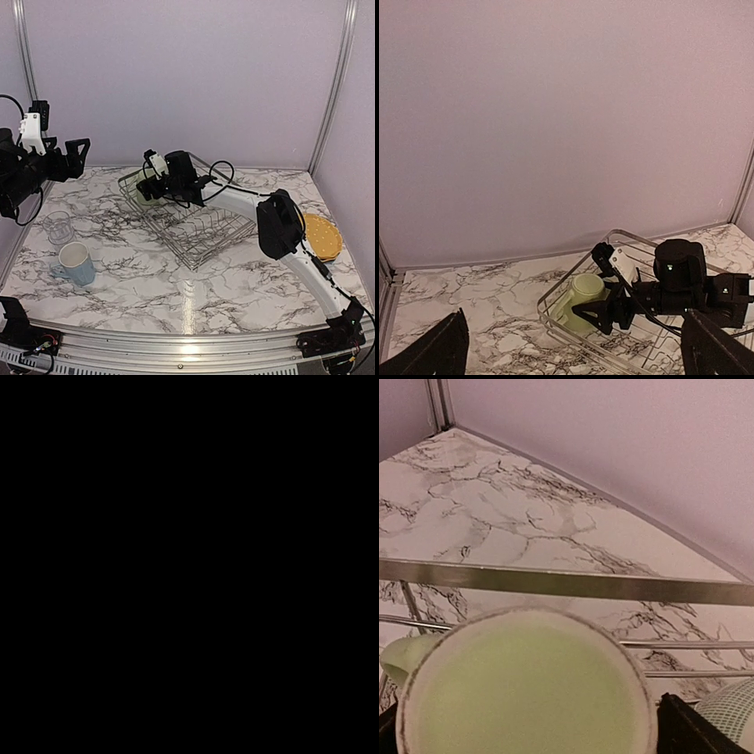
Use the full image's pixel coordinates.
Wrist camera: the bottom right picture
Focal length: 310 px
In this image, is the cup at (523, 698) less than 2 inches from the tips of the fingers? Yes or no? yes
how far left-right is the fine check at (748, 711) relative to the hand right 9.9 centimetres
